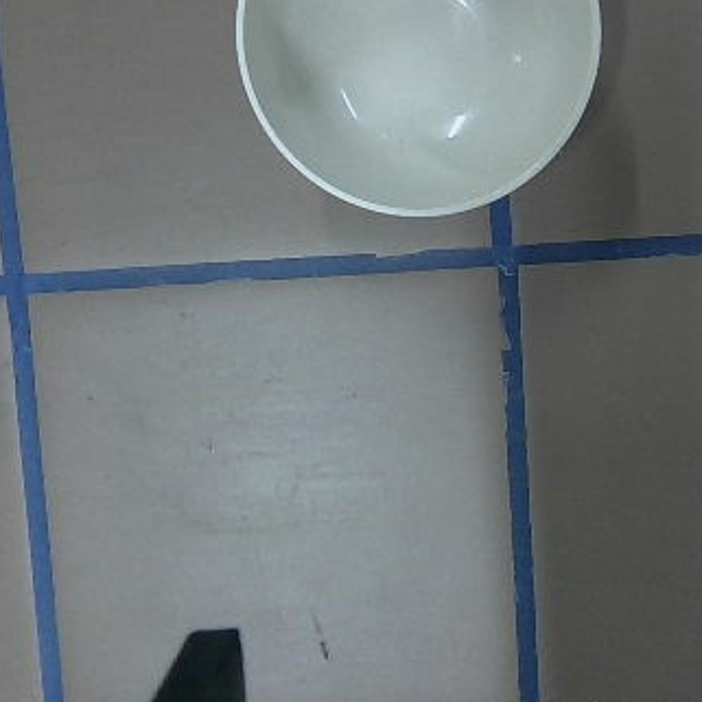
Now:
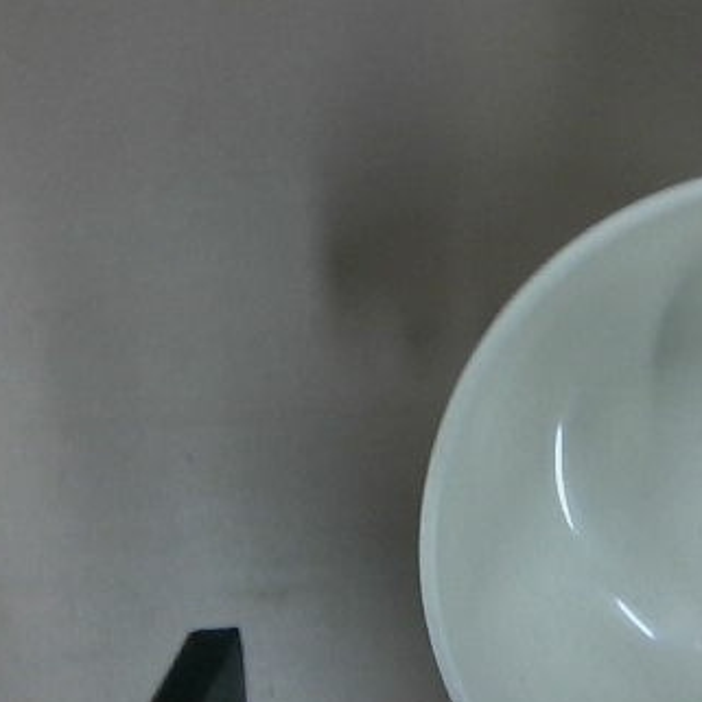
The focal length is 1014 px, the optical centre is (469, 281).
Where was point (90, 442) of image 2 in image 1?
[94, 59]
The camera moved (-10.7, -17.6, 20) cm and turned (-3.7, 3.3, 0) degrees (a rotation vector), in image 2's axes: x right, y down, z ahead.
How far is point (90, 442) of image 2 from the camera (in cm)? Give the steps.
Same point in image 1: (94, 59)
Lens distortion: small
Without the rotation = (94, 59) rotated by (3.7, -3.3, 0) degrees = (19, -17)
Disparity in y = -17 − 442 = -459 px
Pixels from centre = -17 − 281 = -298 px
Depth = (focal length × move down − pixels from centre × move ahead) / disparity = (1014 × (-17.6) − (-298) × 20) / (-459) = (-17846.4 − (-5960)) / (-459) = -11886.4 / (-459) = 25.9 cm
